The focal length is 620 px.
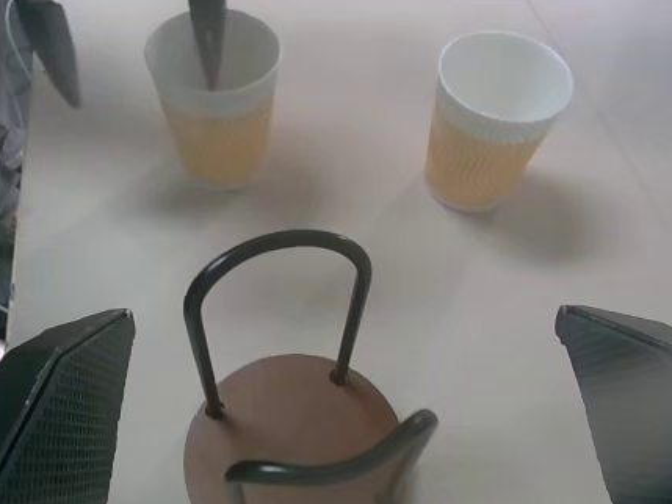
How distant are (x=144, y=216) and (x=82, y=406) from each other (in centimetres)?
30.0

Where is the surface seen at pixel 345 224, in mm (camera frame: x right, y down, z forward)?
(5, -16, 374)

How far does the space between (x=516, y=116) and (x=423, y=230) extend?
8.3cm

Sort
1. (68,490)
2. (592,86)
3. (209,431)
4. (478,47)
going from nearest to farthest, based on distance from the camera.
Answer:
1. (68,490)
2. (209,431)
3. (478,47)
4. (592,86)

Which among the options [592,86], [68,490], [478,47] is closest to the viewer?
[68,490]

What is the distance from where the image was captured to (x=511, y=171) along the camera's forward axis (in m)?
0.359

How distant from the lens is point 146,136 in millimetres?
396

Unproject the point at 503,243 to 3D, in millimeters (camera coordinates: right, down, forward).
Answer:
(99, -5, 377)

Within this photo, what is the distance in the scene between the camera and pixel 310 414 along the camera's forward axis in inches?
11.69

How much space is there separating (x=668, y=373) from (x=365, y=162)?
0.333 m

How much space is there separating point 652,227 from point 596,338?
33.9 cm

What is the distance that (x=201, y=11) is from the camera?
31.3 cm

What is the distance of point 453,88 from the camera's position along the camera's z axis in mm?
362

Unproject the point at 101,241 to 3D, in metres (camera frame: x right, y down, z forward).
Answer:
(-0.136, -0.006, 0.349)

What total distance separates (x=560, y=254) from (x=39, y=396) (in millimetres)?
351

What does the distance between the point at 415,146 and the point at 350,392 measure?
0.182 meters

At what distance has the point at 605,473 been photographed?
0.090m

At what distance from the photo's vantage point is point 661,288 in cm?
36.8

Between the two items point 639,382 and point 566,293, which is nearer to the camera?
point 639,382

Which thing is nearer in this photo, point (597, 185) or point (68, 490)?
point (68, 490)

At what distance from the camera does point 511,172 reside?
0.359 metres

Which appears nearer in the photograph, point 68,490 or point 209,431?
point 68,490

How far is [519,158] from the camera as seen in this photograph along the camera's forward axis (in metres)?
0.349
